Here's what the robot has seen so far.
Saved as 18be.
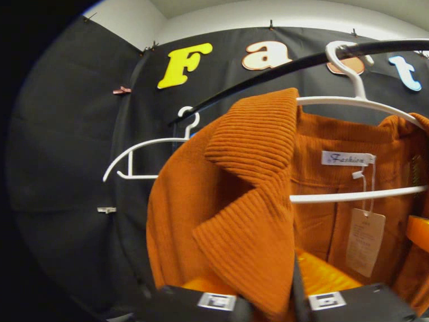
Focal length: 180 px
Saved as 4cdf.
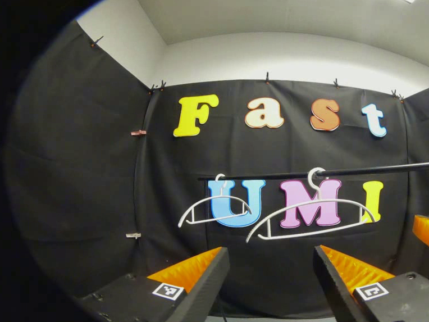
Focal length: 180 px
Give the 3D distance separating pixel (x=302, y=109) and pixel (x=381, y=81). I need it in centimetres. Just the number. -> 107.9
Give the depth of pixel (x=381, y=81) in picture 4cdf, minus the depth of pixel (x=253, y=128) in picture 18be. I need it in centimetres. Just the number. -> 87.7
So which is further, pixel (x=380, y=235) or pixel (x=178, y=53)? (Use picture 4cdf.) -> pixel (x=178, y=53)
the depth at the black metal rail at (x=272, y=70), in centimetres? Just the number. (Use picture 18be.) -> 21.3
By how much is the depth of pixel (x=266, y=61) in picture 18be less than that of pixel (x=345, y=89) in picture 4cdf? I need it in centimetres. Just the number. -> 21.7
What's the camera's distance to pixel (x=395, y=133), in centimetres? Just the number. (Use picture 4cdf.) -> 73.7
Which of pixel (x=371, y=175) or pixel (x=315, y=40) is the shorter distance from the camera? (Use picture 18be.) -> pixel (x=371, y=175)
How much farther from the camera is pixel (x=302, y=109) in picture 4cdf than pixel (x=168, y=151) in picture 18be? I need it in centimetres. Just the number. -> 19.8
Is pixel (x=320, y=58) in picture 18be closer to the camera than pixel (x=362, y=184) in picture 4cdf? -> Yes
